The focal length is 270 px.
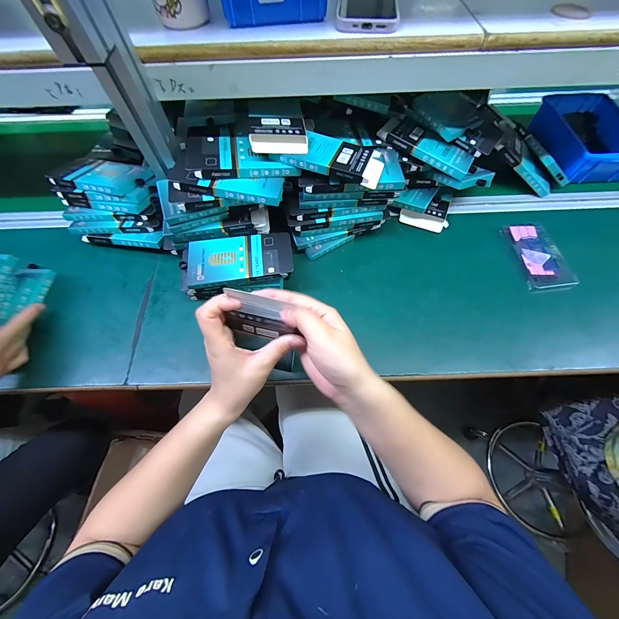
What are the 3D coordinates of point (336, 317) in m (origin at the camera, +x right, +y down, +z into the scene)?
(0.027, 0.008, 0.265)

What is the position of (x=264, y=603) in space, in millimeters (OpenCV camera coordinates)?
(-29, 192, 176)

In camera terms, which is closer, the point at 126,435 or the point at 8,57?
the point at 8,57

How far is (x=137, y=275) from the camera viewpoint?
0.448 m

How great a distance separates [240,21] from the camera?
1.038ft

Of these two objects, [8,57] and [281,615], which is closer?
[281,615]

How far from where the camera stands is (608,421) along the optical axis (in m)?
0.463

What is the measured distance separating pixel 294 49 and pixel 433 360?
42.9 centimetres

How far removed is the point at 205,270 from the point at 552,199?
0.624 meters

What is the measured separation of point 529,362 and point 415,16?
458 millimetres

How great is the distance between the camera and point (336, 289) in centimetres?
42.9

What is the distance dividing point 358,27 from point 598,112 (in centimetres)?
58.9

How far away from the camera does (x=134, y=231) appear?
444 millimetres

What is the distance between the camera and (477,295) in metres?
0.419

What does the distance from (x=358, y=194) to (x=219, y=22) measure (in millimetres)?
283

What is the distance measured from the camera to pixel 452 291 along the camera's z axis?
1.382 feet

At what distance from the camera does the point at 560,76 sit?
359 millimetres

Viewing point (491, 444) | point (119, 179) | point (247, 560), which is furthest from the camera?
point (491, 444)

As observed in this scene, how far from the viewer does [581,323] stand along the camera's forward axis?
0.402 metres

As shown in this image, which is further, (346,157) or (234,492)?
(346,157)

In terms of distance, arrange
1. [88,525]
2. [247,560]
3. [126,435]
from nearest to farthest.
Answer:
[247,560], [88,525], [126,435]

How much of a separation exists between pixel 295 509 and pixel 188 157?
0.444 meters

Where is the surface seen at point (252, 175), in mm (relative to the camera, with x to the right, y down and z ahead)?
(-77, -182, 365)
